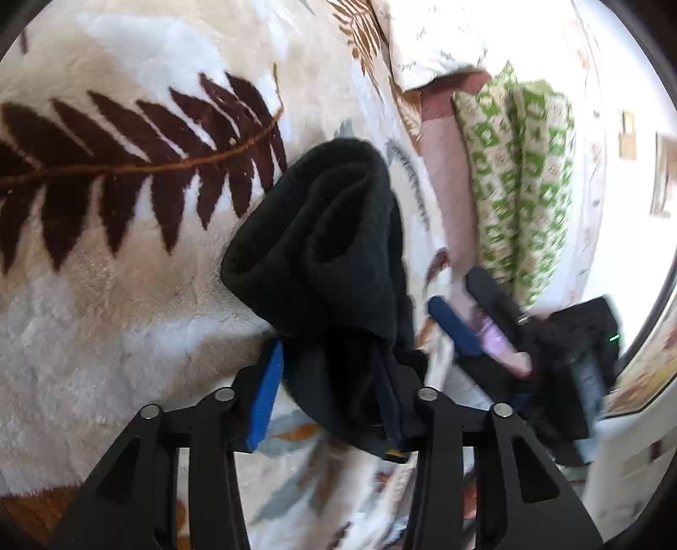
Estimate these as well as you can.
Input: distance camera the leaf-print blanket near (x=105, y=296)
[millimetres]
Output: About 55 mm.
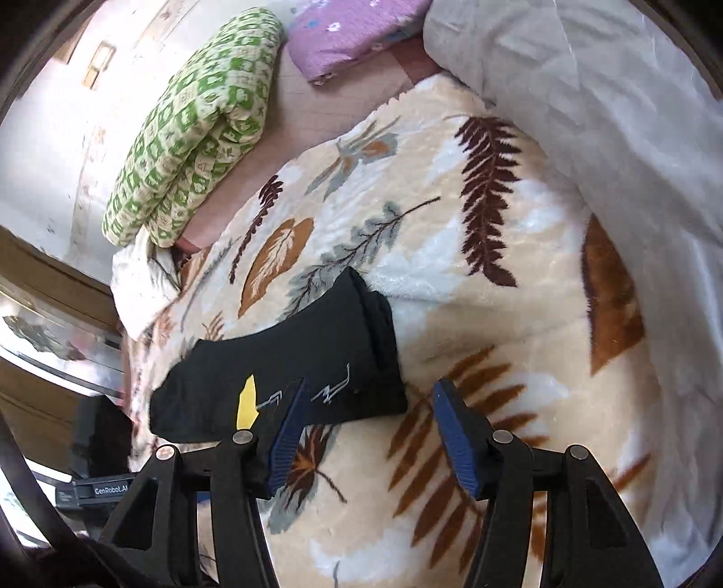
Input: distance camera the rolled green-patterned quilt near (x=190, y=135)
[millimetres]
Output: About 285 mm.
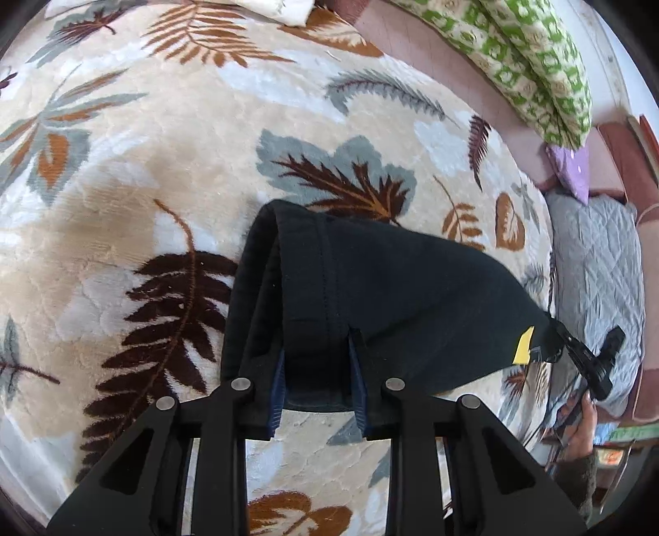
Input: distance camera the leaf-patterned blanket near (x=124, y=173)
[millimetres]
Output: About 112 mm.
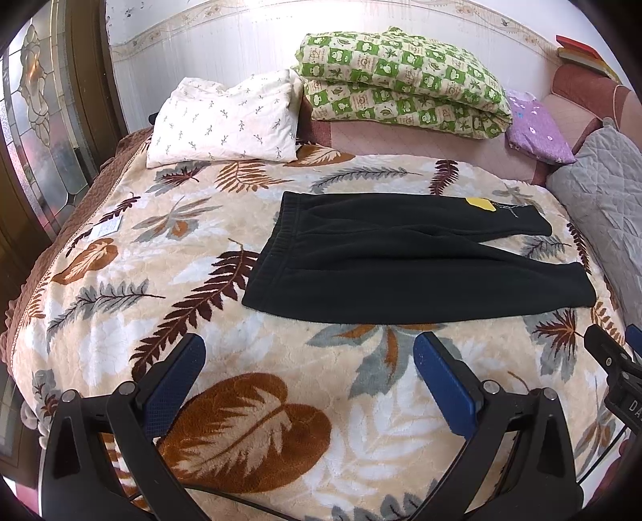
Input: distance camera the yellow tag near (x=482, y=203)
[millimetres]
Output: About 385 mm.
